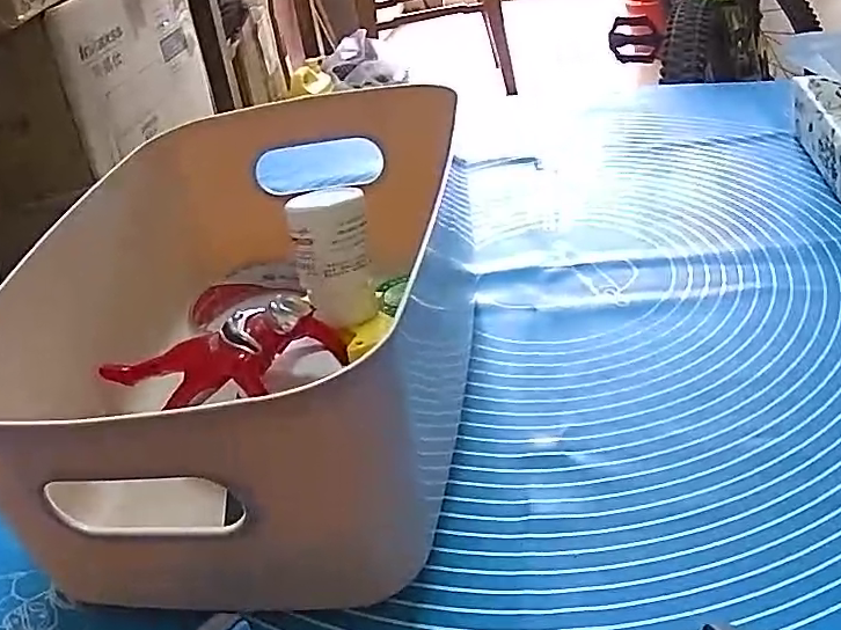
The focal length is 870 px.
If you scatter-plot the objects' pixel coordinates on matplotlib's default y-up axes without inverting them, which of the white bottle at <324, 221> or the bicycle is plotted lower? The bicycle
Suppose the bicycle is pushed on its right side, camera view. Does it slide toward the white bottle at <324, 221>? Yes
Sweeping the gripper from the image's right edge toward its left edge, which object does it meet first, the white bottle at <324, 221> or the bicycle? The bicycle
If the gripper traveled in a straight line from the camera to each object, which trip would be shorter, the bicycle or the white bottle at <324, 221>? The white bottle
